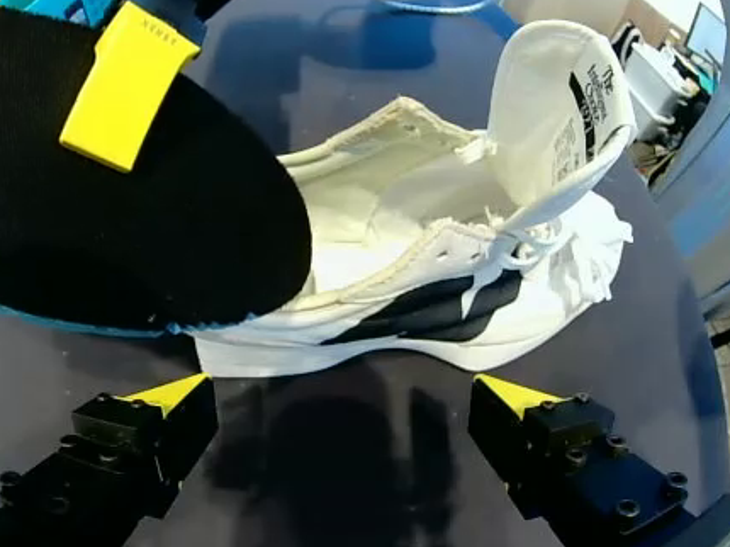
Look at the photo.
By my estimate, the spot at (x=499, y=484) is 176 mm from the camera.
Checking the spot at (x=214, y=269) against the spot at (x=333, y=33), the farther from the camera turns out to be the spot at (x=333, y=33).
From the camera's viewpoint, the farther of the spot at (x=564, y=355) and the spot at (x=562, y=427) is the spot at (x=564, y=355).
The distance between the lens and the spot at (x=233, y=184) is 96 mm.
The spot at (x=552, y=152) appears at a camera distance of 119 mm.
